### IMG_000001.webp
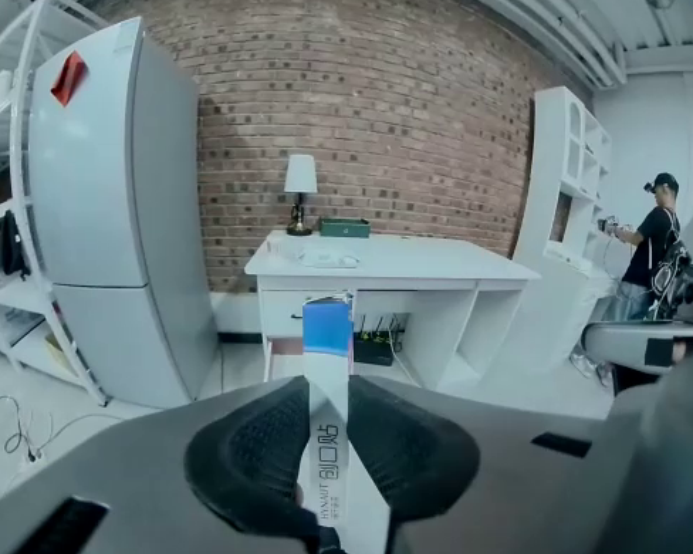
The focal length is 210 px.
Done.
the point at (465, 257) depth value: 0.99 metres
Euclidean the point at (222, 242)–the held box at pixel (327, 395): 1.27 metres
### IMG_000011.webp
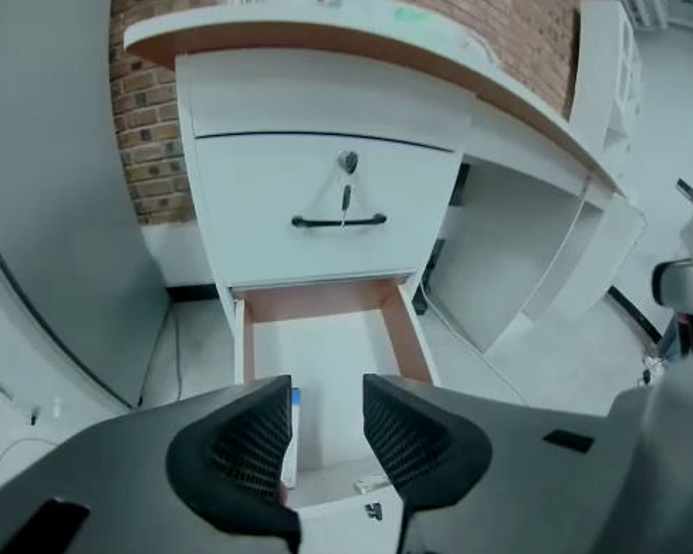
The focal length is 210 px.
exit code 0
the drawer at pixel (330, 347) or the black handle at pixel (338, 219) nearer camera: the black handle
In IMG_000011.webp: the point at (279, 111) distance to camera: 0.17 metres
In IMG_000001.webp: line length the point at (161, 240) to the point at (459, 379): 1.65 metres
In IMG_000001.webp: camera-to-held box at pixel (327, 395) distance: 0.11 metres
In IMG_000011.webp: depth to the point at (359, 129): 0.20 metres
